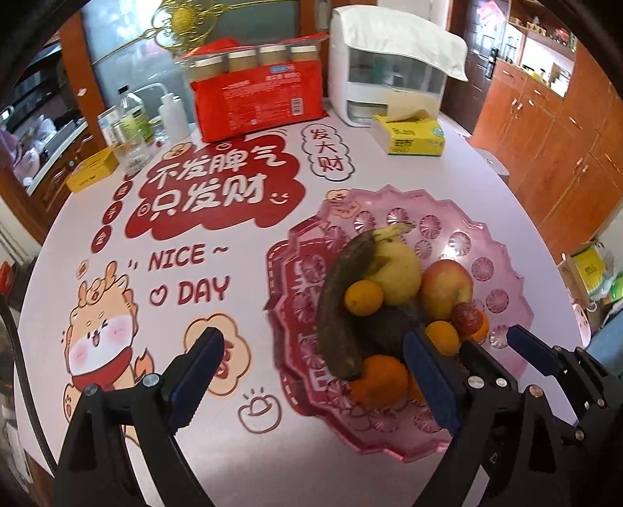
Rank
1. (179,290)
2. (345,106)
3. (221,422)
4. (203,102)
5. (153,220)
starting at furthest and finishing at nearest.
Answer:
(345,106) → (203,102) → (153,220) → (179,290) → (221,422)

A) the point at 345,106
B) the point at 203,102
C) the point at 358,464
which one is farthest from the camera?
the point at 345,106

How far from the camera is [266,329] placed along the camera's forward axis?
24.6 centimetres

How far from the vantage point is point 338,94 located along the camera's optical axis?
0.45m

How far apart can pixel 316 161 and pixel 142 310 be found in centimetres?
36.7

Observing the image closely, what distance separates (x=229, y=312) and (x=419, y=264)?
0.683 ft

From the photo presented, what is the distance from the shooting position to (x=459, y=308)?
0.19 metres

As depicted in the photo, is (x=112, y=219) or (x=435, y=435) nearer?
(x=435, y=435)

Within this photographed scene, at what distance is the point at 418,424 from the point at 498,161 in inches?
62.27

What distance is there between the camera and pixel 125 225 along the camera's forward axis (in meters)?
0.34

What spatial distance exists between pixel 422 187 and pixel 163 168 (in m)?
0.52

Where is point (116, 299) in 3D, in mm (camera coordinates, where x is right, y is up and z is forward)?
(-281, -61, 258)

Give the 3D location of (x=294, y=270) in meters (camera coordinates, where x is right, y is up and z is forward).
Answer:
(-0.016, -0.015, 0.216)

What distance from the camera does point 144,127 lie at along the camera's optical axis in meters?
0.46

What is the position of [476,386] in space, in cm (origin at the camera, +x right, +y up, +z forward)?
(6.0, -4.7, 6.2)

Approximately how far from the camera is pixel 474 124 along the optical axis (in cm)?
201.8

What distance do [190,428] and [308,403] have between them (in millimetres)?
150

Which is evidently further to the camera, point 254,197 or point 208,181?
point 208,181

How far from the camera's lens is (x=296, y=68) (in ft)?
1.30

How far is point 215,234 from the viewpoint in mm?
319

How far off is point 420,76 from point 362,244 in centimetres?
47.0

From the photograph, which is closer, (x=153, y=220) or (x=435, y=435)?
(x=435, y=435)

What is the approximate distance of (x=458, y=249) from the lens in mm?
257
